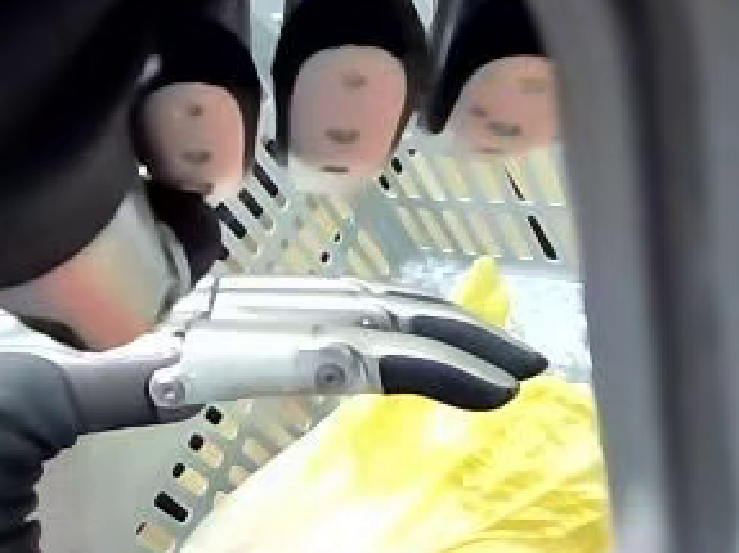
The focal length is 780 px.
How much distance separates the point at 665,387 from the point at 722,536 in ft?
0.042

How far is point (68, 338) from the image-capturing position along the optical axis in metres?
0.101

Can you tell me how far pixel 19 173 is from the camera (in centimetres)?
6.7

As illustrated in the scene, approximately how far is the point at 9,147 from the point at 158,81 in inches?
0.94

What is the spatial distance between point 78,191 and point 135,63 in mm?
15

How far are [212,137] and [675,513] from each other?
60 millimetres

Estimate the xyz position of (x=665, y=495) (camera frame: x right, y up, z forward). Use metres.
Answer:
(0.022, -0.017, 0.069)

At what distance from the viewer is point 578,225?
65 millimetres

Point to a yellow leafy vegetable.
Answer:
[420,513]

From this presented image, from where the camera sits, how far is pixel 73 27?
0.059 meters

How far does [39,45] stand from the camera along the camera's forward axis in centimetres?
5.8

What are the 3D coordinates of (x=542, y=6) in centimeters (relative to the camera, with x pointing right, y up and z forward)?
(1.2, 1.9, 5.8)

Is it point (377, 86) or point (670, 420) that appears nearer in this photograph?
point (670, 420)

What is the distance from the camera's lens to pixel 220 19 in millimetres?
86

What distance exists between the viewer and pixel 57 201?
0.241ft

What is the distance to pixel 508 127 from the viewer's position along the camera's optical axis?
0.101 metres

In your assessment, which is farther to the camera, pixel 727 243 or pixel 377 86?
pixel 377 86

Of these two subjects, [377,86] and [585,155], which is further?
[377,86]
